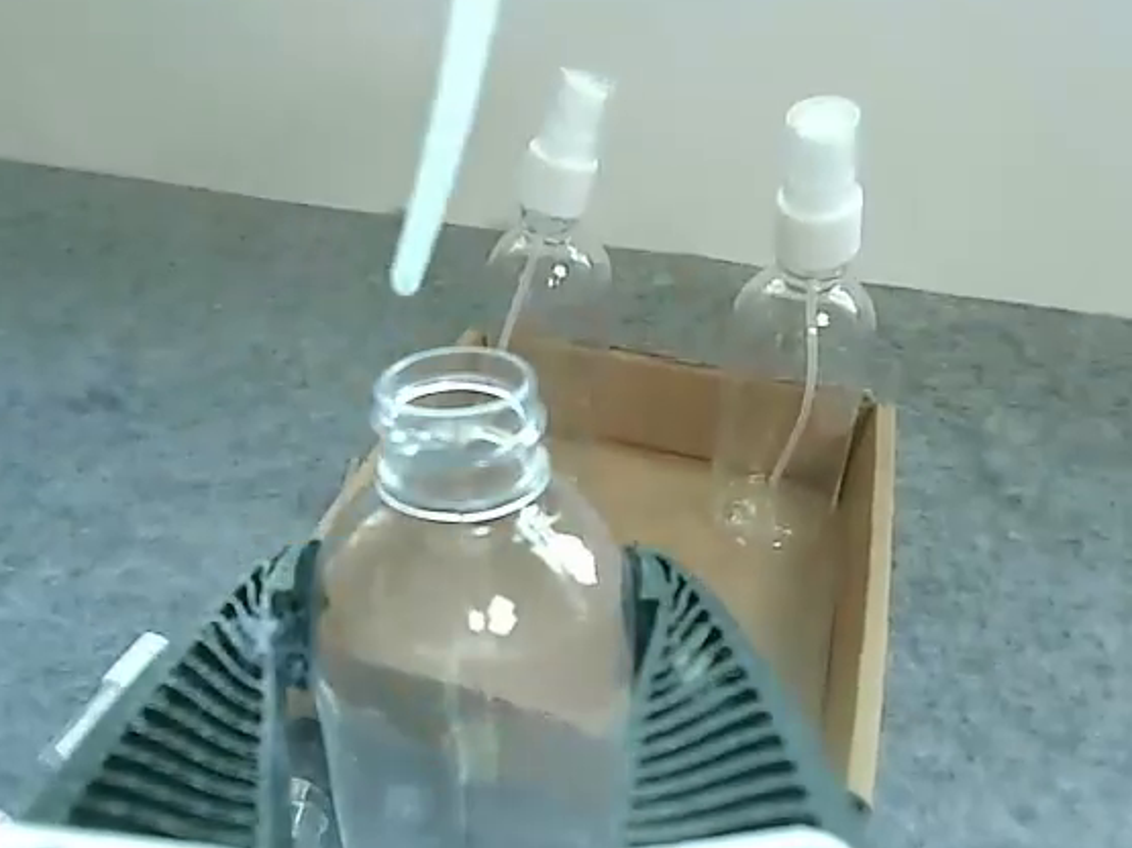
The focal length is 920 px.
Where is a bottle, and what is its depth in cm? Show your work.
Location: (802, 323)
Edges: (731, 315), (873, 330)
Size in pixels = √((873 − 731)² + (330 − 315)²) = 143 px
Real size ≈ 4.0 cm
Depth = focal length × real size ÷ size in pixels = 920 × 4.0 ÷ 143 = 25.7 cm
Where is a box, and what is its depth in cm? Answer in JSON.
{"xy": [812, 608], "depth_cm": 28.6}
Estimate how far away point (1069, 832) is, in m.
0.229
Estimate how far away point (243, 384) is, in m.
0.390
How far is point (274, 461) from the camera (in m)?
0.349
